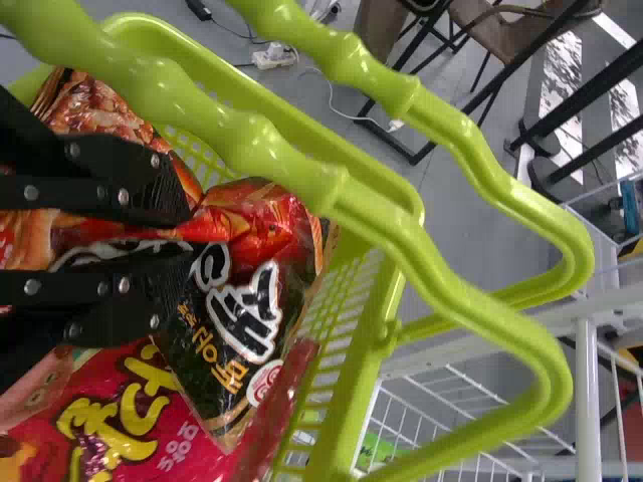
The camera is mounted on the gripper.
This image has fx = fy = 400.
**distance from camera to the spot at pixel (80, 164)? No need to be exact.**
11 cm

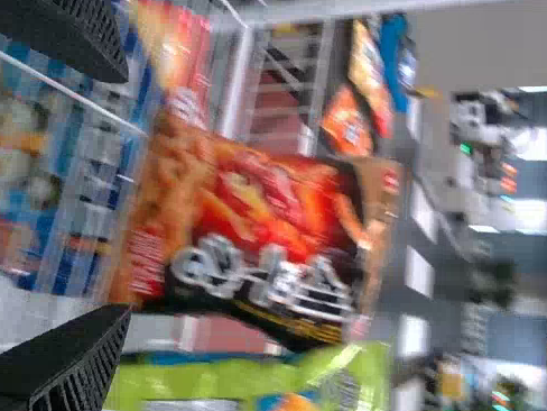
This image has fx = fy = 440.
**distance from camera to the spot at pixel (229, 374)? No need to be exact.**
29 cm

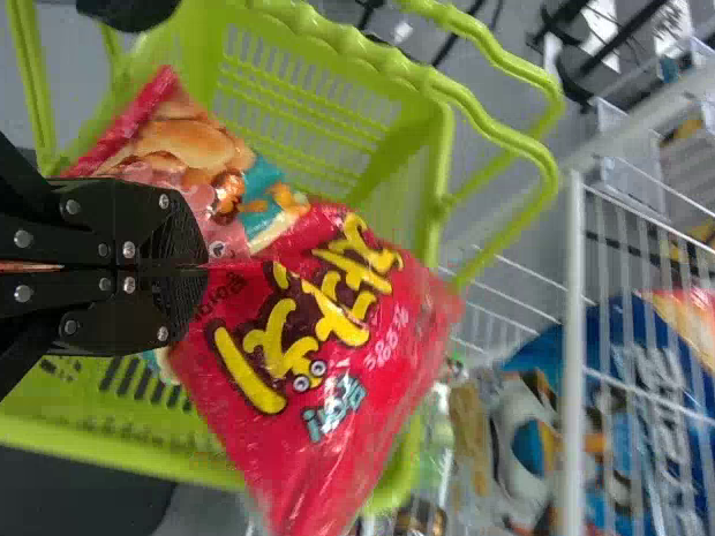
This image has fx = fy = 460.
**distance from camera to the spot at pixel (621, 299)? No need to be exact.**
44 cm

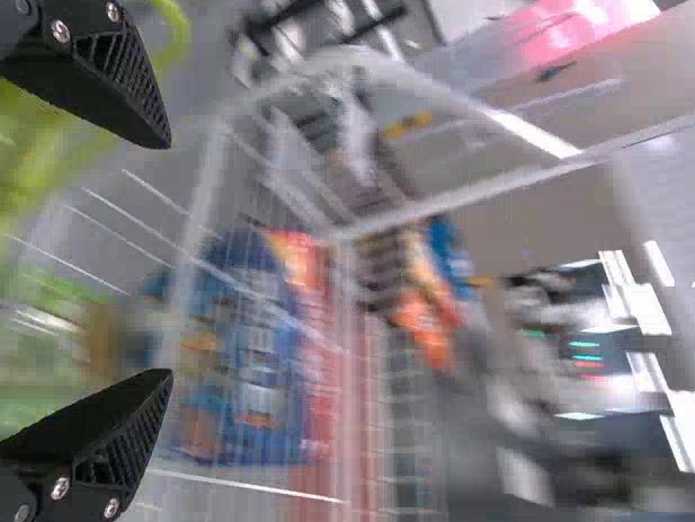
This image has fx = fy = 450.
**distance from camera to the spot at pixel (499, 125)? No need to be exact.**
46 cm

